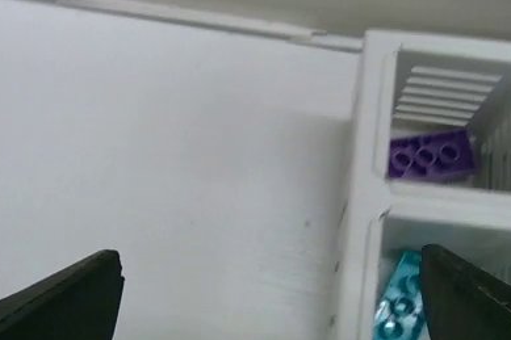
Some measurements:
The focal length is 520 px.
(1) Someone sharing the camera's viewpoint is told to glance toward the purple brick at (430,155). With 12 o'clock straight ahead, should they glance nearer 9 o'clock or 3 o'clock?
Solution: 3 o'clock.
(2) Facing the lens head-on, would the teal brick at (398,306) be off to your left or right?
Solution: Left.
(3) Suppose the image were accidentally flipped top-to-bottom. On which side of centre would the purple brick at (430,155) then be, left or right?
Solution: Right.
